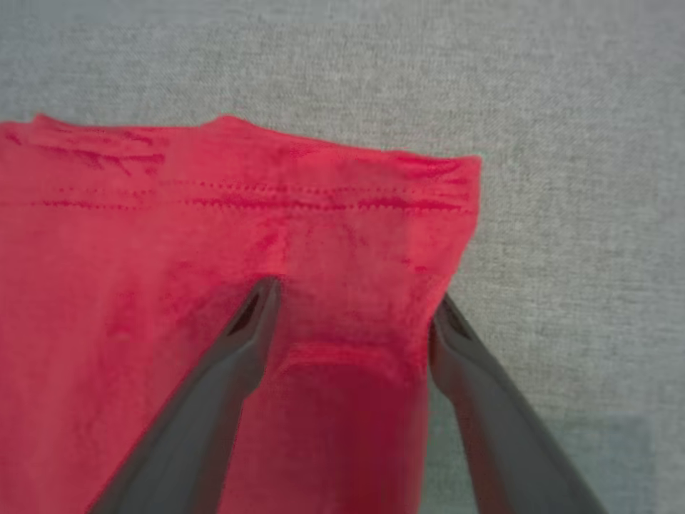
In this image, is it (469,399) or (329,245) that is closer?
(469,399)

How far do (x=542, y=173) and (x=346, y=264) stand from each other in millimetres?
70

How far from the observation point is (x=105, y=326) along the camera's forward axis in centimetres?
10.3

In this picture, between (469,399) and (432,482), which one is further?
(432,482)

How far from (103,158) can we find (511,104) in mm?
135

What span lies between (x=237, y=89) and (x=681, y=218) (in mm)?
148

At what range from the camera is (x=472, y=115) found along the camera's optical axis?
11.6 cm

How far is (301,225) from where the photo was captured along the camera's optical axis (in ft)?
0.347

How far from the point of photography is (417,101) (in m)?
0.116

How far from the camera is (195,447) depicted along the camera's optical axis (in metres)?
0.058

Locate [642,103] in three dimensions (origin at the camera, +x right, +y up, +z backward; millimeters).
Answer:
(100, 51, -114)

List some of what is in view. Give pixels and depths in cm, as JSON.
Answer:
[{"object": "garment", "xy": [93, 300], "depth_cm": 10.4}]

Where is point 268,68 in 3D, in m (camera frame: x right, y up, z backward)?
(-0.025, 0.065, -0.119)

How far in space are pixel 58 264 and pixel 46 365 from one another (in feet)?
0.103

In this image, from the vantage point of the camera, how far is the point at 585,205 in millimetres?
110

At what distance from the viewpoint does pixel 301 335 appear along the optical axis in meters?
0.103

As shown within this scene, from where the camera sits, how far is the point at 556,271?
10.8 cm

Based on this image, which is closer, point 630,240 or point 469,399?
point 469,399
